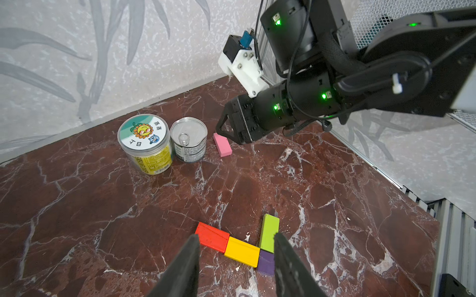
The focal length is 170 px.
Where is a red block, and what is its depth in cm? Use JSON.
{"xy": [214, 237], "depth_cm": 29.6}
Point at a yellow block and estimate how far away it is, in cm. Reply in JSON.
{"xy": [240, 251], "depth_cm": 29.3}
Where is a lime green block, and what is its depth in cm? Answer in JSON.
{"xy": [270, 228], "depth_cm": 32.4}
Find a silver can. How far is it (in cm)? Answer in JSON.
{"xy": [189, 131], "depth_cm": 35.3}
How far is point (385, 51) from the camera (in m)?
0.14
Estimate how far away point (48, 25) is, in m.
0.27
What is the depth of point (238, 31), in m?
0.56
